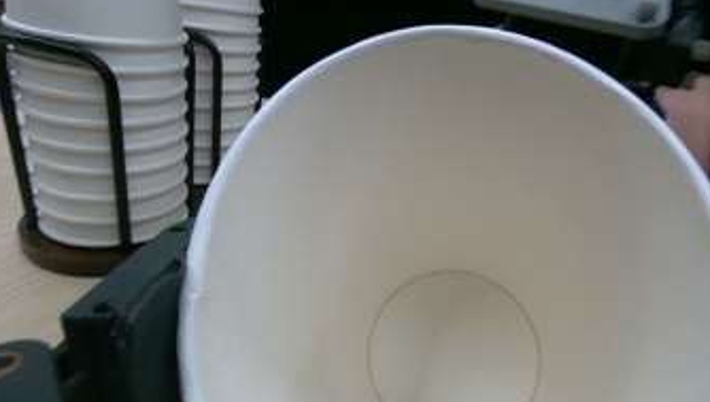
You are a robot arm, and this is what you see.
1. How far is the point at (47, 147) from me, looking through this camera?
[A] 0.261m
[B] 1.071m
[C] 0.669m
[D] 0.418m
A
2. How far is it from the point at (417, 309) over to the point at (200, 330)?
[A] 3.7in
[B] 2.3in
A
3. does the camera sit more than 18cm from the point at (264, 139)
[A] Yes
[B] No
B
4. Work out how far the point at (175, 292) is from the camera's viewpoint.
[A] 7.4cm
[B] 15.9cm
A
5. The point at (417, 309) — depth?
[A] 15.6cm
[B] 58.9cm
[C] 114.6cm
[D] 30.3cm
A
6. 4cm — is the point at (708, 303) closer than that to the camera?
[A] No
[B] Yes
A
